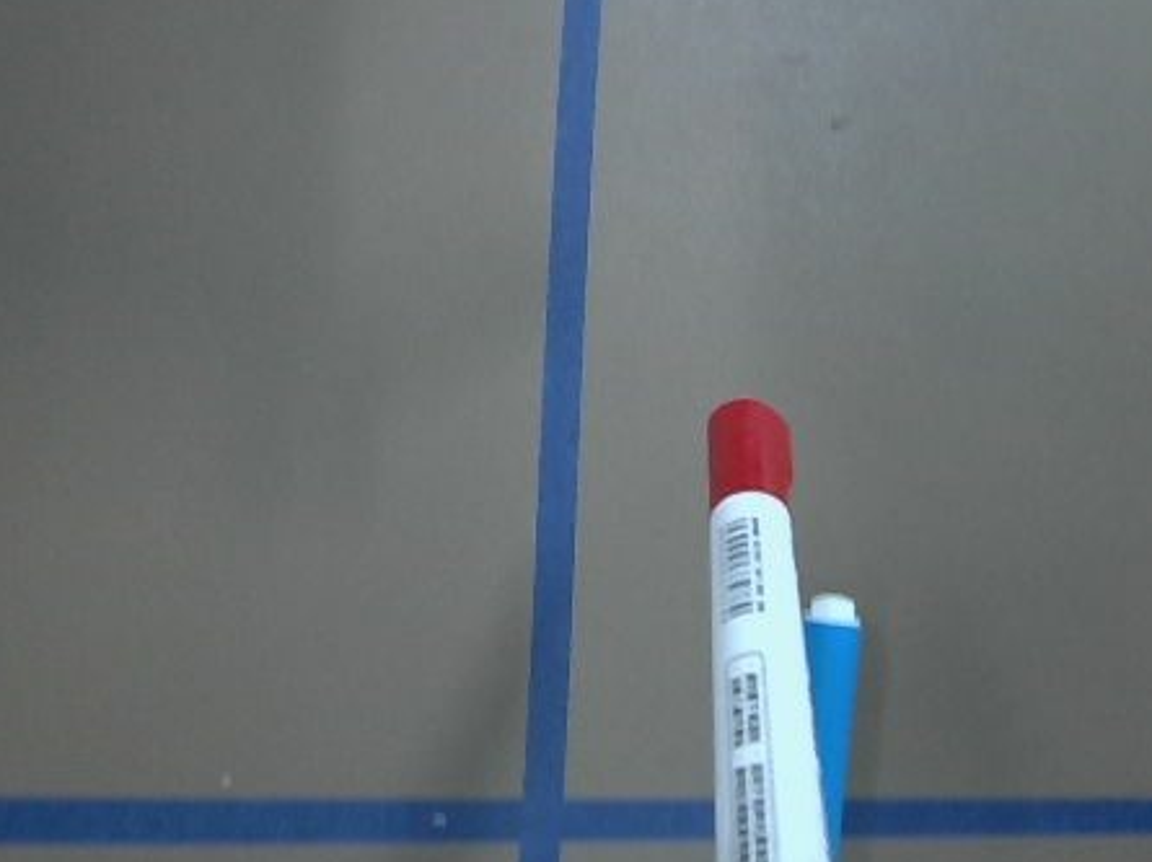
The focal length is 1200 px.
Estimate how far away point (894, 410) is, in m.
0.34
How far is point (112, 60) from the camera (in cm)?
29.0
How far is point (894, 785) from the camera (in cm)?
32.5
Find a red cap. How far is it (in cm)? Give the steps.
Location: (752, 456)
Edges: (711, 453), (791, 450)
Apparent size = √((791 - 711)² + (453 - 450)²) = 80 px
Real size ≈ 1.5 cm
Distance = focal length · real size / apparent size = 1200 · 1.5 / 80 = 22.5 cm
